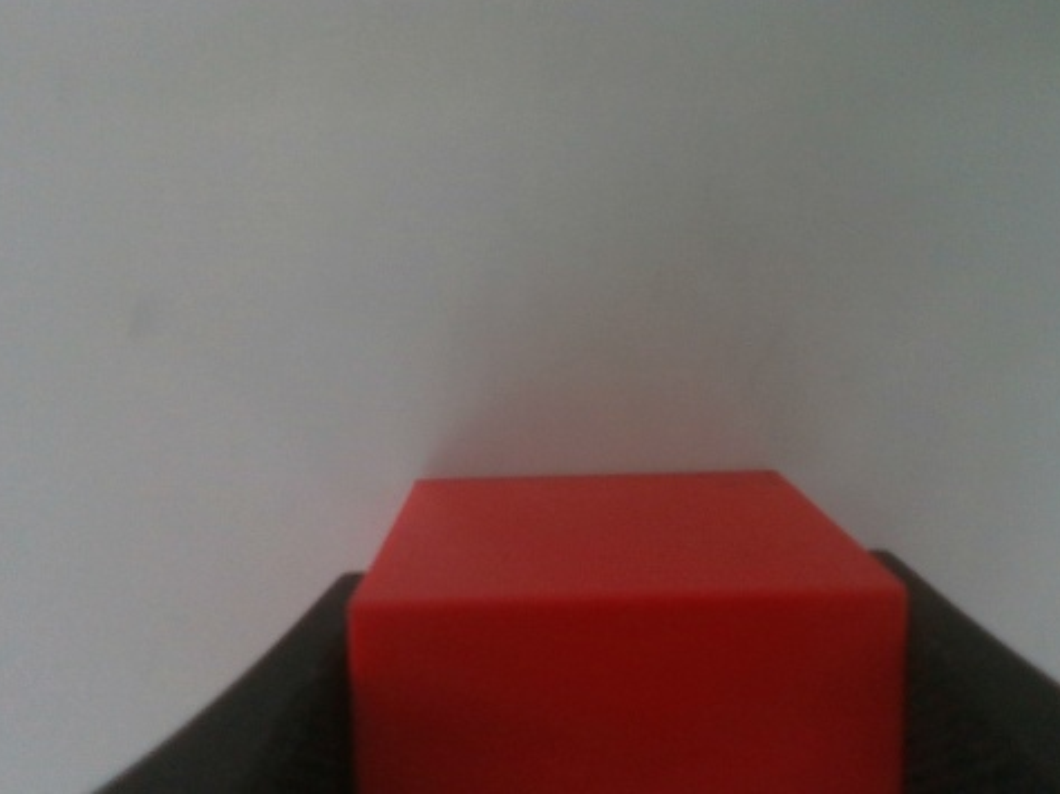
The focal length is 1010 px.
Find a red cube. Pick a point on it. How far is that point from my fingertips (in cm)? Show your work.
Where the fingertips would meet: at (633, 639), depth ≈ 11.9 cm
Red cube: at (627, 629), depth ≈ 9.5 cm
Ahead = object depth − fingertip depth = 9.5 − 11.9 = -2.4 cm
Right of the fingertips ≈ -0.1 cm
Down from the fingertips ≈ -0.7 cm
Total distance = √(ahead² + right² + down²) = √((-2.4)² + (-0.1)² + (-0.7)²) = 2.5 cm
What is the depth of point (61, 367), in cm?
13.6
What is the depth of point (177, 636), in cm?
14.2
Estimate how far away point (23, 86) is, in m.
0.131
